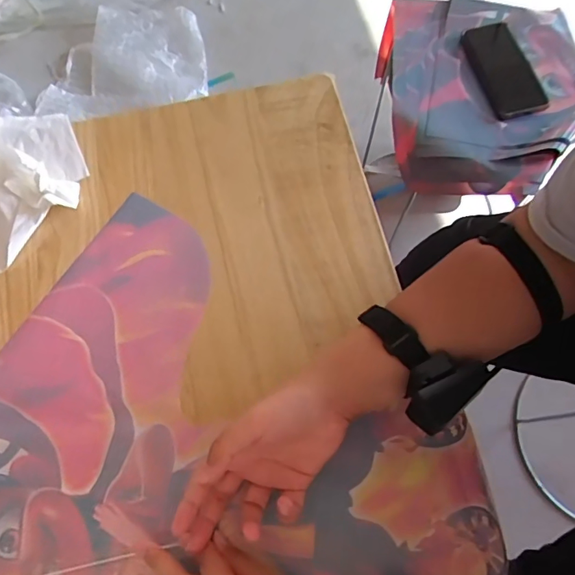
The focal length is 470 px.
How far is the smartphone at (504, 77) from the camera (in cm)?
72.2
